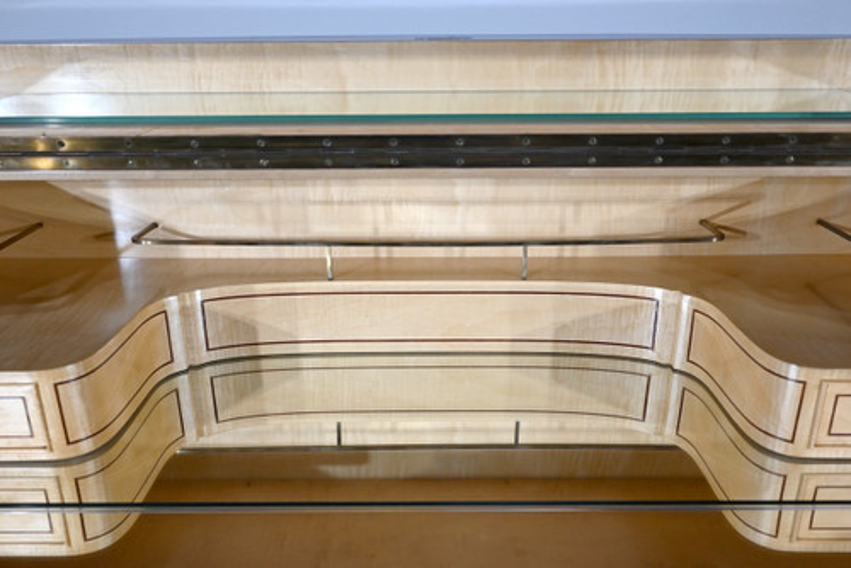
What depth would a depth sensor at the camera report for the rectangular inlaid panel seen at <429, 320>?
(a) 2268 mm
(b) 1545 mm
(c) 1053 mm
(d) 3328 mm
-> c
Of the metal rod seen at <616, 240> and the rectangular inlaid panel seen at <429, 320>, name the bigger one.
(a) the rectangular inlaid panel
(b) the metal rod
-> b
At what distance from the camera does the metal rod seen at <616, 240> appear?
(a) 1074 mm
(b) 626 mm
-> a
